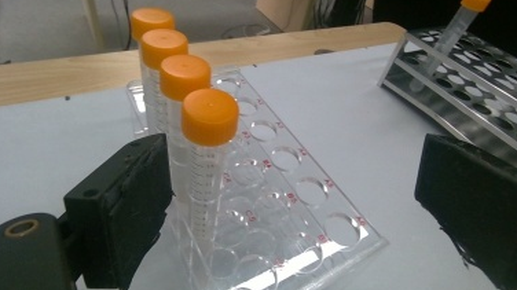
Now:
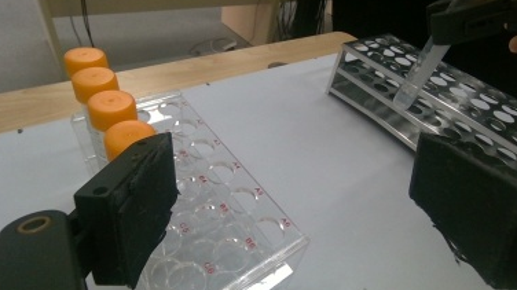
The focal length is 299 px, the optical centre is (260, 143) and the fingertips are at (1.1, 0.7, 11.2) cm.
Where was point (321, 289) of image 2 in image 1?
out of view
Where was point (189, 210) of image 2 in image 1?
[251, 197]
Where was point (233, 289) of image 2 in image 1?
out of view
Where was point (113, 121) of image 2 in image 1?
[189, 89]
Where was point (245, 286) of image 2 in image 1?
[319, 289]
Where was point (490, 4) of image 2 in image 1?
out of view
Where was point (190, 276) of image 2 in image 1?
[259, 271]
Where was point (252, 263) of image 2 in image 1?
[328, 263]
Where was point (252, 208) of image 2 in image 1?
[321, 201]
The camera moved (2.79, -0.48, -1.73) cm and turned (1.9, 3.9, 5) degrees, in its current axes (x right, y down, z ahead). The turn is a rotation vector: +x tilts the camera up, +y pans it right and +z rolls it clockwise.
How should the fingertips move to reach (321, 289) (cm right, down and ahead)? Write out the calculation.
In image 1: out of view, so can't triangulate
Estimated depth: about 21.0 cm
Right of the camera = (x - centre x) * depth / focal length = (321 - 260) * 21.0 / 299 = 4.3 cm
Down from the camera = (y - centre y) * depth / focal length = (289 - 143) * 21.0 / 299 = 10.3 cm
Offset = (right, down, depth) - fingertips = (4.3, 10.3, 21.0) - (1.1, 0.7, 11.2) = (3.2, 9.6, 9.8) cm
If I closed now, would that point be between the fingertips? no
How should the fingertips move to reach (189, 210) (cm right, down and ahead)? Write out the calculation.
In image 1: (251, 197)
Lens distortion: small
Corrected for the turn = (251, 197) rotated by (-1.9, -3.9, -5) degrees = (236, 209)
Disparity in x = 236 - 189 = 47 px
Pixels from centre = 236 - 260 = -24 px
Depth = (focal length * move right - pixels from centre * move ahead) / disparity = (299 * 2.79 - (-24) * (-1.73)) / 47 = (834.21 - 41.52) / 47 = 792.69 / 47 = 16.9 cm
Right of the camera = (x - centre x) * depth / focal length = (189 - 260) * 16.9 / 299 = -4.0 cm
Down from the camera = (y - centre y) * depth / focal length = (210 - 143) * 16.9 / 299 = 3.8 cm
Offset = (right, down, depth) - fingertips = (-4.0, 3.8, 16.9) - (1.1, 0.7, 11.2) = (-5.1, 3.1, 5.7) cm
If I closed now, would that point be between the fingertips? no
